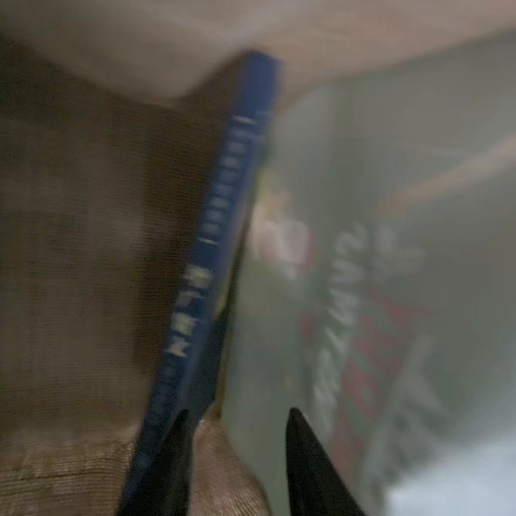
pre-approach end effector alignment for the blue book @ x=212, y=271 ... 0.008 m to the left / 0.047 m up.
the blue book @ x=212, y=271 distance along gripper axis ... 0.011 m.
